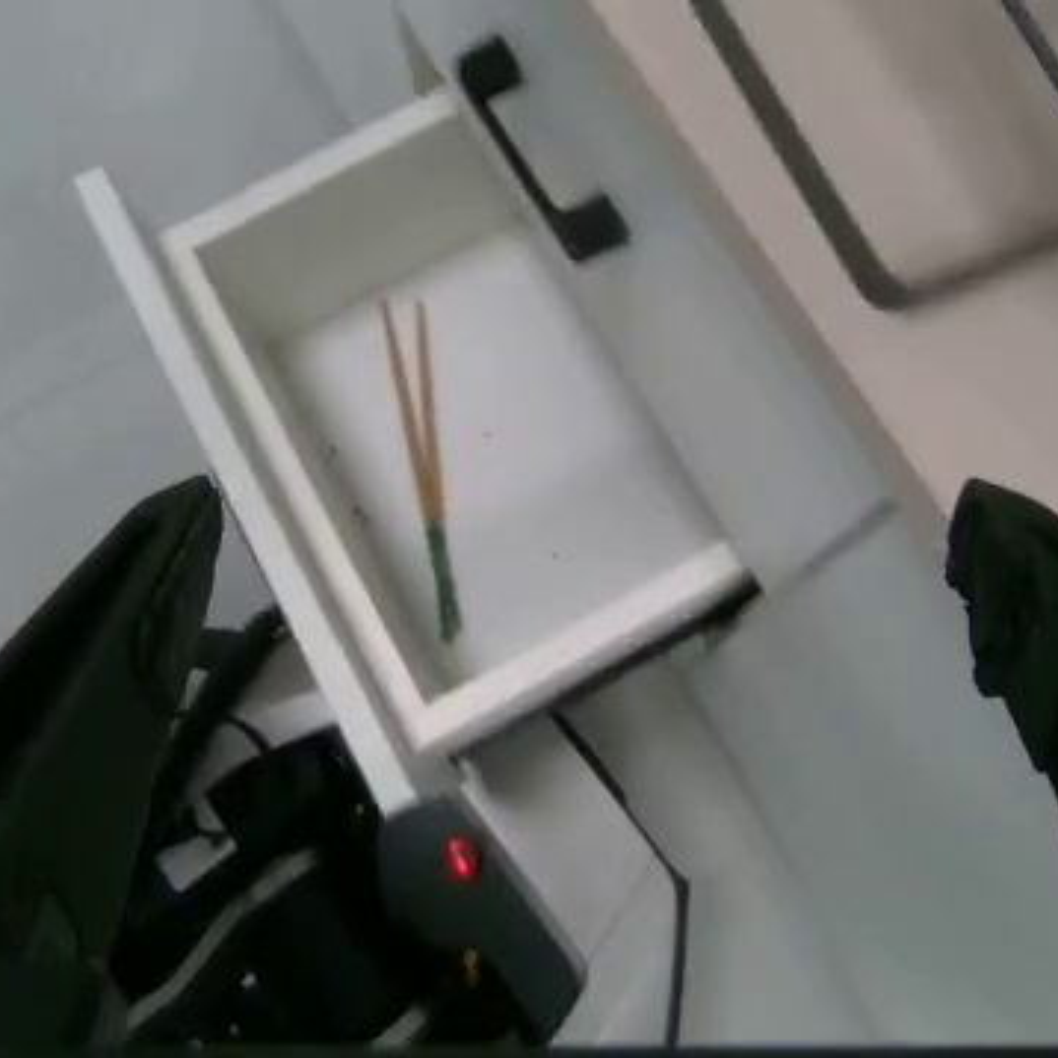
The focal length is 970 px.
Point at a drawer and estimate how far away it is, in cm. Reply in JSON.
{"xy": [394, 223], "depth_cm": 60.0}
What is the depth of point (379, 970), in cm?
74.8
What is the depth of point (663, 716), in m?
0.889
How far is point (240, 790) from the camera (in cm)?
76.7
